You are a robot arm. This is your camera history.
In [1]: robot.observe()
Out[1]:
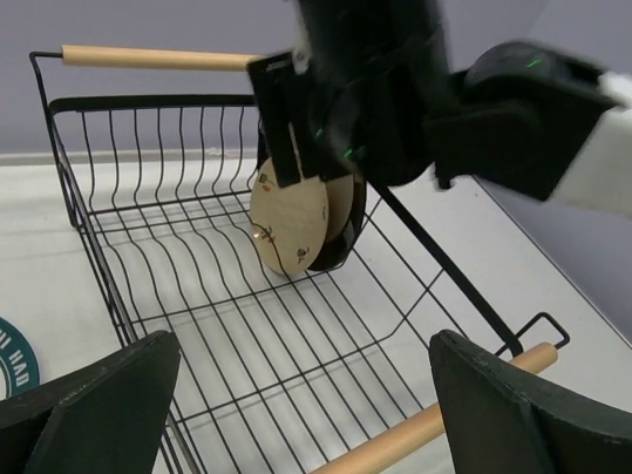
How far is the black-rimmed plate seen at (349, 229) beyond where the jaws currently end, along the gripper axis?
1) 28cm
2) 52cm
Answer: 1)
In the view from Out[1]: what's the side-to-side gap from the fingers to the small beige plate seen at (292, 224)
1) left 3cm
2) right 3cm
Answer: 1)
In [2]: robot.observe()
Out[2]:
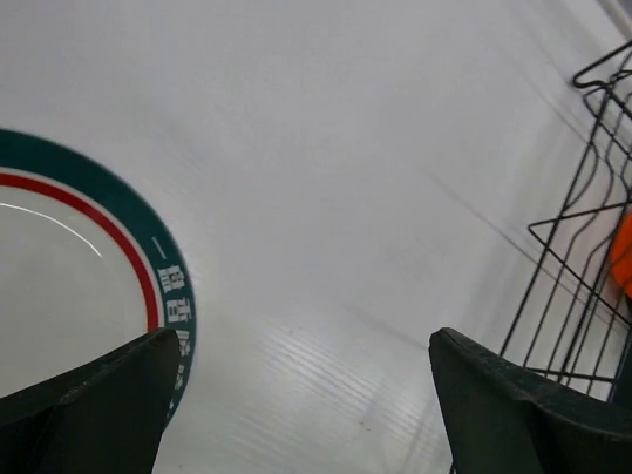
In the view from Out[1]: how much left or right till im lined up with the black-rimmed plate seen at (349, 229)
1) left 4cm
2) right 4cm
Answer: 2)
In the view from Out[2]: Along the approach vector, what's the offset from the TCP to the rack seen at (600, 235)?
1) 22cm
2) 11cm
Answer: 1)
